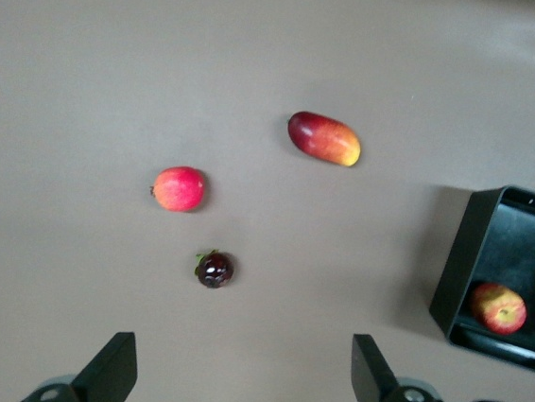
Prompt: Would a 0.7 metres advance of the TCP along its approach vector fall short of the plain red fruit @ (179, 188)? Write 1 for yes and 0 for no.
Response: 0

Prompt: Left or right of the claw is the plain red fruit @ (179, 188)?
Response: Left

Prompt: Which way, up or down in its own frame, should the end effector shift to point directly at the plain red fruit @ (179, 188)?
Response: Up

